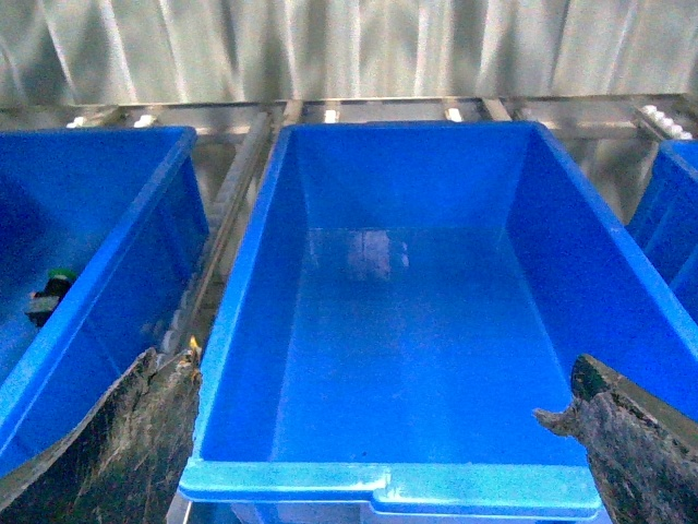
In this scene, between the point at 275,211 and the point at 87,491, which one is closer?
the point at 87,491

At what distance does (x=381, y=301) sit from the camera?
594mm

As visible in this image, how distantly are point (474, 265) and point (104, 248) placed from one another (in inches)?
18.95

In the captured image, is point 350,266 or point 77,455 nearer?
point 77,455

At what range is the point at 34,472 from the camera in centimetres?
6.4

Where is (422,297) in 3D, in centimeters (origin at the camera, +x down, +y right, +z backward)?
(4.1, 10.1, -59.9)

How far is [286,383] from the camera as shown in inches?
19.41

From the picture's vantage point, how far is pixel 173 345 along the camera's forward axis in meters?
0.476

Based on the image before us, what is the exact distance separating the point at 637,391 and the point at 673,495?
0.71 inches

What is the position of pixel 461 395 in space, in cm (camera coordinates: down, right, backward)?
(14.1, 12.3, -47.5)

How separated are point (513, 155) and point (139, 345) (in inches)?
21.66

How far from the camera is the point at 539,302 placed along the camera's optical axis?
1.864 feet

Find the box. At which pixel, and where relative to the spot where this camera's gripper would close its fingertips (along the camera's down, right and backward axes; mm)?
(404, 326), offset (54, 62, -457)

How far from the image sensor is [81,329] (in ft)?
1.122

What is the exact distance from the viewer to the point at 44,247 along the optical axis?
0.689 metres

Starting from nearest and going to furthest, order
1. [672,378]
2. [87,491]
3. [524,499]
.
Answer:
[87,491]
[524,499]
[672,378]

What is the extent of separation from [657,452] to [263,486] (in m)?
0.202

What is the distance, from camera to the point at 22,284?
62.4 cm
